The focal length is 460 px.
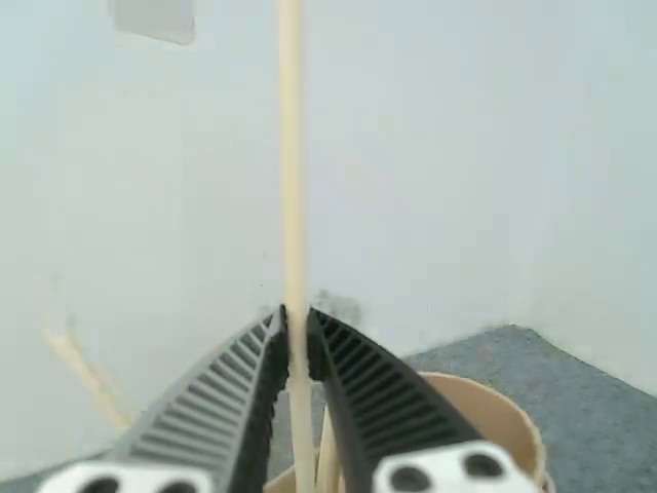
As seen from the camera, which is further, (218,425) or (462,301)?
(462,301)

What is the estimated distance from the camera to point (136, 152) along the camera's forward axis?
0.327m

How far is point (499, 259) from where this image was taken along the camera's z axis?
0.644 m

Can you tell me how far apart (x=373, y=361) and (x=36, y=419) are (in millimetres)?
352

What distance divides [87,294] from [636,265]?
58.0 centimetres

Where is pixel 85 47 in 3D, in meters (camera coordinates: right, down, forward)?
(-0.148, -0.123, 0.285)

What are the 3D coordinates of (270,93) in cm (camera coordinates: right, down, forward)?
(-4.5, -12.3, 37.1)

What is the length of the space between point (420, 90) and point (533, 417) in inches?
14.67

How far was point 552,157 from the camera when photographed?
62.4cm

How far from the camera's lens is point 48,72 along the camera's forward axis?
0.915 ft

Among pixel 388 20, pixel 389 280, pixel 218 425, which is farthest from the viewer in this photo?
pixel 389 280

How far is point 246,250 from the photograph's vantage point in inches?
16.13

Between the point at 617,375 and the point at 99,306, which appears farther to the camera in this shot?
the point at 617,375

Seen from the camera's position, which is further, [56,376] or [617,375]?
[617,375]

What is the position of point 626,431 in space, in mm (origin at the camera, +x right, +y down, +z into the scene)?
(326, 200, 503)

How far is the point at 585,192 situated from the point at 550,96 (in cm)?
13.0

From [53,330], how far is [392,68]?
361mm

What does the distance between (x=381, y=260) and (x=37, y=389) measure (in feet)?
1.102

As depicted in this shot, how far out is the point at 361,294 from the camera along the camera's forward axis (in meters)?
0.514

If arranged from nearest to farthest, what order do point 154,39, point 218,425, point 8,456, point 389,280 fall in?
1. point 218,425
2. point 154,39
3. point 8,456
4. point 389,280

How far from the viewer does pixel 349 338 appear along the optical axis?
4.44 inches

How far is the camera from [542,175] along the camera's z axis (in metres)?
0.635

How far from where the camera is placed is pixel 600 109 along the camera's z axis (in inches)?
21.95
